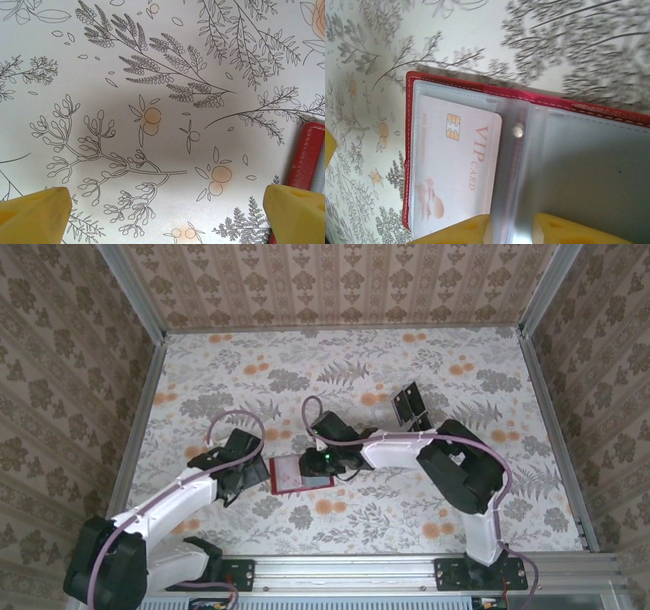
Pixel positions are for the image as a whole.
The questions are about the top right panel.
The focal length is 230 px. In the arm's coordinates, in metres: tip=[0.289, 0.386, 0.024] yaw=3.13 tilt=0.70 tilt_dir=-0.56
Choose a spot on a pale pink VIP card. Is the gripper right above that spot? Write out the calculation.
Pale pink VIP card: pixel (454, 164)
Where the gripper would land: (523, 218)
Error right in the picture: about -0.041 m
Error up in the picture: about 0.020 m
Picture right, in the arm's axes = (cos(yaw), sin(yaw)) = (cos(3.13), sin(3.13)) = (-1.000, 0.012)
Picture up, in the arm's axes = (-sin(yaw), cos(yaw)) = (-0.012, -1.000)
Move = error right * picture right + error up * picture up = -0.041 * (-1.000, 0.012) + 0.020 * (-0.012, -1.000) = (0.041, -0.020) m
Target = tip + move = (0.289, 0.386) + (0.041, -0.020) = (0.330, 0.366) m
Distance to move = sqrt(0.041^2 + (-0.020)^2) = 0.046 m
Lined up (within 0.02 m)? 0.046 >= 0.02, so no
